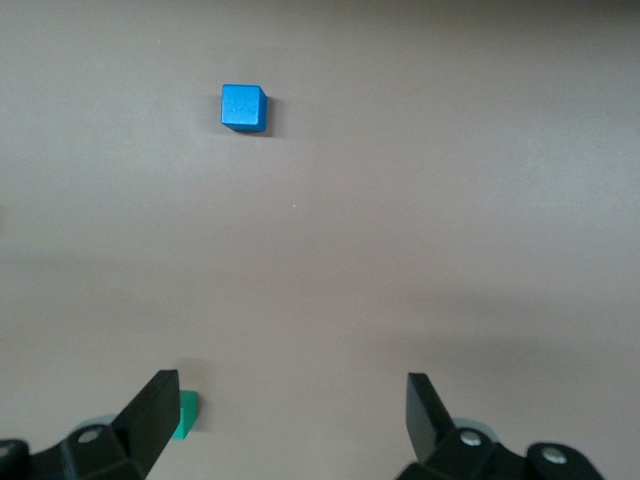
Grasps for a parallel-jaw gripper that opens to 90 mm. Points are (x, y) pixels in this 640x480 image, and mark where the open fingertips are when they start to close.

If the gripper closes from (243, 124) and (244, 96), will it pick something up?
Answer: No

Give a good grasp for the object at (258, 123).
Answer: [[214, 108], [277, 117]]

